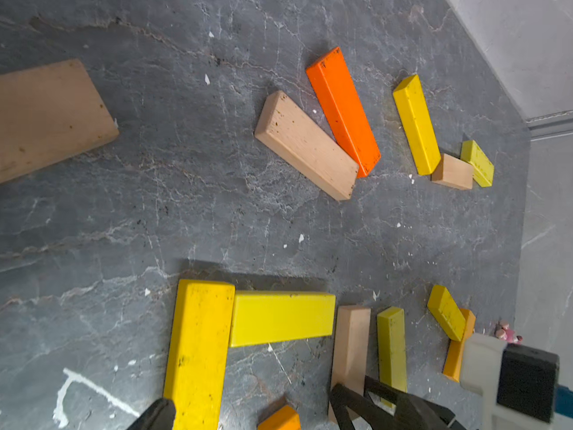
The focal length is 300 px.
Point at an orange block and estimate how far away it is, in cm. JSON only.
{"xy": [330, 76], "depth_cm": 21.2}
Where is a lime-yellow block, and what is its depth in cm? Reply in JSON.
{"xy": [409, 98], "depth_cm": 28.0}
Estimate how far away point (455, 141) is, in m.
0.383
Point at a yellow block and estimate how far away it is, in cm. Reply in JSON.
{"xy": [206, 300], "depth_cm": 15.9}
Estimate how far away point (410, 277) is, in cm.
32.7
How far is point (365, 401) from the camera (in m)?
0.217
